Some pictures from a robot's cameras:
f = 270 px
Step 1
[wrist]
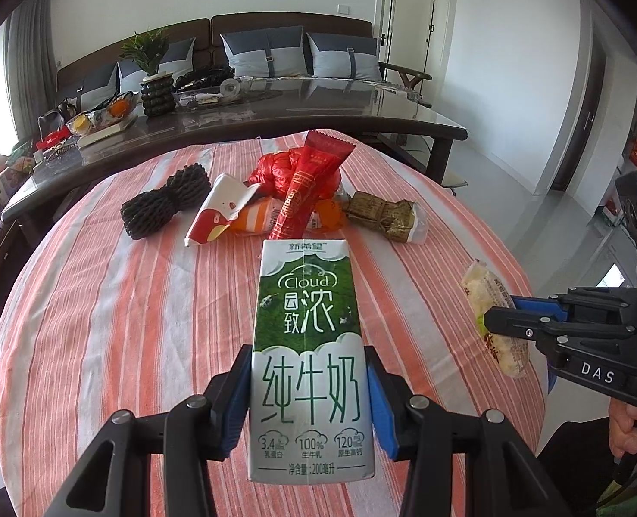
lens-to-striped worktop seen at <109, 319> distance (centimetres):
17.7
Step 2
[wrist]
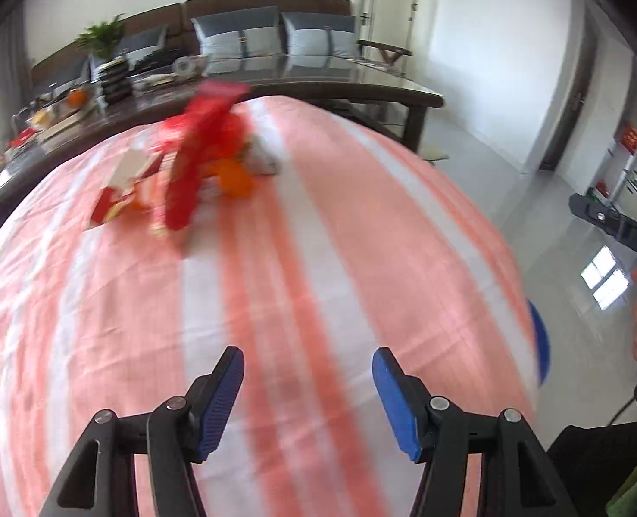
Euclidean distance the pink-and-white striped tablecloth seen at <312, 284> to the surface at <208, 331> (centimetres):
6.8
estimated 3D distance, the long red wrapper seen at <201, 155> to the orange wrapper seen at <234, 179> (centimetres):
3.3
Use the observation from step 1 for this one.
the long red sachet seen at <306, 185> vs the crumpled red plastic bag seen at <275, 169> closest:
long red sachet
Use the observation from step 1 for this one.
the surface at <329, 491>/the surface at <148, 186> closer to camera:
surface at <329, 491>
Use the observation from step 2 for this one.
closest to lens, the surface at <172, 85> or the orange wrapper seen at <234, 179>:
orange wrapper seen at <234, 179>
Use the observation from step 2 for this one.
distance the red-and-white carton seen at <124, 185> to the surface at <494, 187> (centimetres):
175.1
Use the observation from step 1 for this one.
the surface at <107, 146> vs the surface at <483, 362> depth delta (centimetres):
26.6
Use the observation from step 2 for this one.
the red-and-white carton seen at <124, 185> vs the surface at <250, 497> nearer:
surface at <250, 497>
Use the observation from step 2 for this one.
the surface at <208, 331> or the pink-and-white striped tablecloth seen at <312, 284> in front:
surface at <208, 331>
